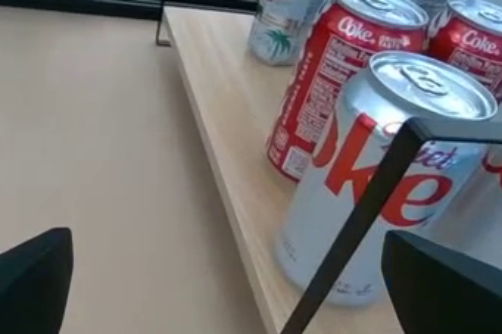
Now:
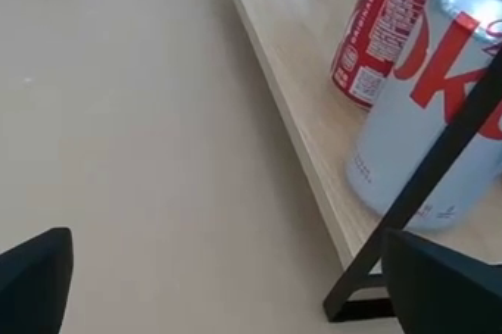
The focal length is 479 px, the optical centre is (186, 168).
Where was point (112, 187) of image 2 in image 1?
hidden
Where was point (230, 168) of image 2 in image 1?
[169, 239]
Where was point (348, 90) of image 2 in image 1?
[280, 166]
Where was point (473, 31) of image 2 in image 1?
[372, 130]
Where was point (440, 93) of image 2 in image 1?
[349, 182]
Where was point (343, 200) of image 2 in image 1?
[271, 276]
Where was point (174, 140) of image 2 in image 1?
[116, 210]
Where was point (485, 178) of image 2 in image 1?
hidden
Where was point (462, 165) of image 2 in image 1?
[373, 248]
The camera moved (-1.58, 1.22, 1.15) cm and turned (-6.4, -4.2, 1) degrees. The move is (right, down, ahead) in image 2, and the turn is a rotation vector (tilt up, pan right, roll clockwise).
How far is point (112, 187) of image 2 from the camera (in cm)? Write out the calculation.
Match in image 1: hidden, so can't triangulate
Depth by eye ≈ 29.7 cm
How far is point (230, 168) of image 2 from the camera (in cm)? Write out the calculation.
Match in image 1: (169, 239)
Lens distortion: small
Without the rotation = (169, 239) rotated by (6.4, 4.2, -1) degrees = (205, 185)
Disparity in x = 205 − 230 = -25 px
Pixels from centre = 205 − 186 = 19 px
Depth = (focal length × move right − pixels from centre × move ahead) / disparity = (479 × (-1.58) − 19 × 1.15) / (-25) = (-756.82 − 21.85) / (-25) = -778.67 / (-25) = 31.1 cm
